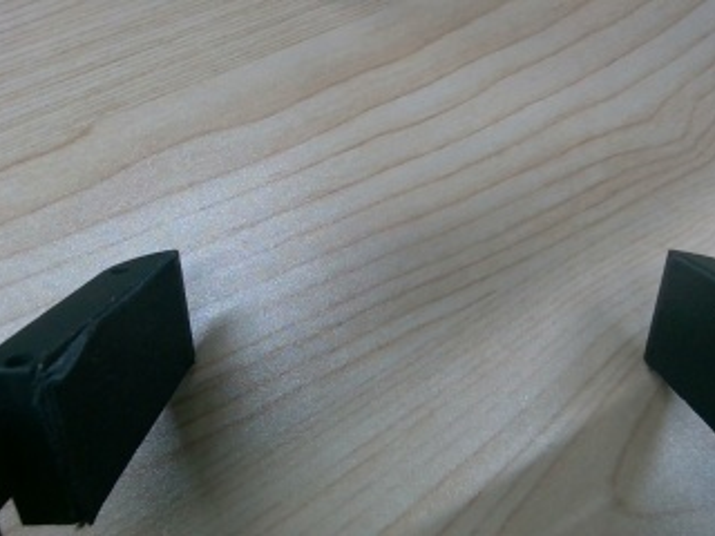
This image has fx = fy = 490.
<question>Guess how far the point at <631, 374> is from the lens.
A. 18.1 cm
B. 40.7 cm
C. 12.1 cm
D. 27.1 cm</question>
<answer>C.</answer>
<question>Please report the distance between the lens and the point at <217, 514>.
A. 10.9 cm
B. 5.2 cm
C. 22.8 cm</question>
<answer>A.</answer>
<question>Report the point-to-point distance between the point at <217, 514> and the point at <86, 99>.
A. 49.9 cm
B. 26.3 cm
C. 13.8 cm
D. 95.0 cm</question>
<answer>C.</answer>
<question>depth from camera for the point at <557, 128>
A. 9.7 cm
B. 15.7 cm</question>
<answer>B.</answer>
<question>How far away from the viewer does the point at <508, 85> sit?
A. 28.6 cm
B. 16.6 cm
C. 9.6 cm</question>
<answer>B.</answer>
